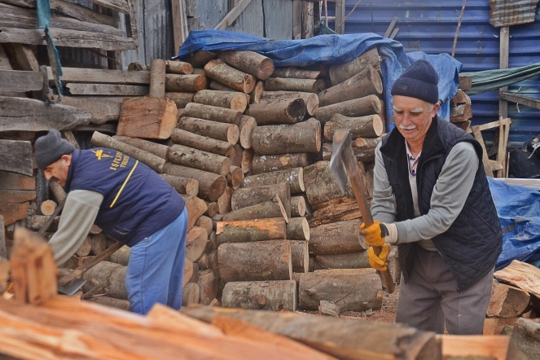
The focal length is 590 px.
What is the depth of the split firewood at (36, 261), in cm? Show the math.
Edges: (27, 229), (36, 304)
Real size: about 22.5 cm
Size in pixels = sqrt((36 - 27)^2 + (304 - 229)^2) = 76 px
Distance = focal length * real size / size in pixels = 590 * 22.5 / 76 = 174.7 cm
